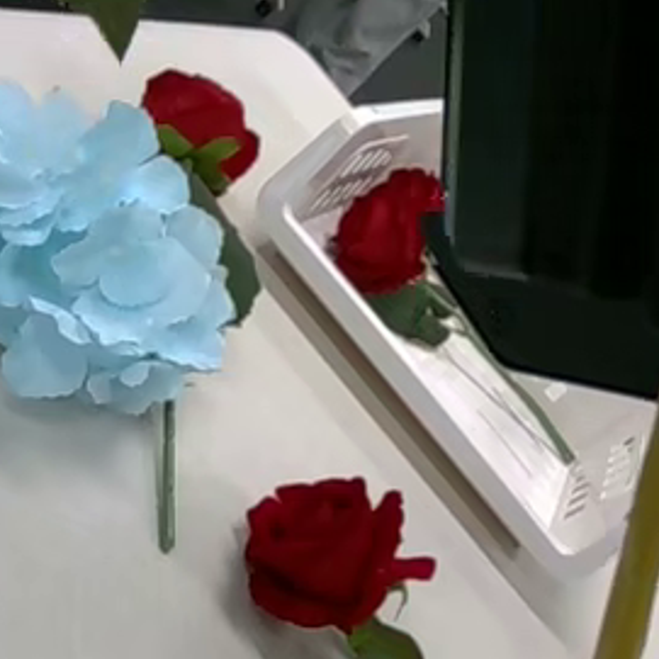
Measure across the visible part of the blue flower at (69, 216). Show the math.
Real size ≈ 12.3 cm
Opposite edges: (39, 398), (86, 118)
Size in the image = √((86 − 39)² + (398 − 118)²) = 284 px
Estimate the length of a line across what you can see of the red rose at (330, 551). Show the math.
Real size ≈ 8.3 cm
Opposite edges: (251, 592), (401, 516)
Size in the image = √((401 − 251)² + (592 − 516)²) = 168 px
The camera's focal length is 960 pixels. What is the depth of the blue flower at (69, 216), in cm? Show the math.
Depth = focal length × real size / size in the image = 960 × 12.3 / 284 = 41.6 cm
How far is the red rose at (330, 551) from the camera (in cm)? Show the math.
Depth = focal length × real size / size in the image = 960 × 8.3 / 168 = 47.4 cm
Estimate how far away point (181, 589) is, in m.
0.437
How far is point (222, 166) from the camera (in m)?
0.629
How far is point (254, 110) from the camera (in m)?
0.839
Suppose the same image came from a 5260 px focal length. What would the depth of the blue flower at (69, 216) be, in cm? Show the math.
Depth = focal length × real size / size in the image = 5260 × 12.3 / 284 = 227.8 cm
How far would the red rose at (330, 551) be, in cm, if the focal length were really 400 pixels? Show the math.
Depth = focal length × real size / size in the image = 400 × 8.3 / 168 = 19.8 cm
